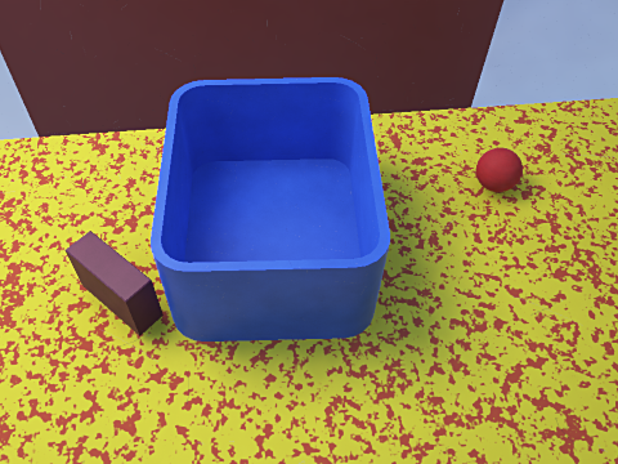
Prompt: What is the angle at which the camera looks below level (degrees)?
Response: 52°

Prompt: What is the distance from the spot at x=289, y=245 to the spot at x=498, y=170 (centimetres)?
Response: 19.4 centimetres

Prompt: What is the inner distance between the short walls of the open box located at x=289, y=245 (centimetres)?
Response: 17.8 centimetres

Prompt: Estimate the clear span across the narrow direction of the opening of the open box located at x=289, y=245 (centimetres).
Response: 14.6 centimetres

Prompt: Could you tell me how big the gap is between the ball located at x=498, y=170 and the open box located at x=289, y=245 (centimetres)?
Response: 10.5 centimetres

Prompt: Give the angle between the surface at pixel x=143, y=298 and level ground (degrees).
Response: 90°

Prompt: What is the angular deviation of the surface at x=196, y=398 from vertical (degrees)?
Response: 90°

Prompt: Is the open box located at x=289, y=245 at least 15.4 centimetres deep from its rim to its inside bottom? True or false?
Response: False

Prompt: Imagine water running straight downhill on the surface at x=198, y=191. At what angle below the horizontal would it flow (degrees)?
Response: 1°

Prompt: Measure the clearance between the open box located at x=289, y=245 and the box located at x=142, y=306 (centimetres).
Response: 0.7 centimetres

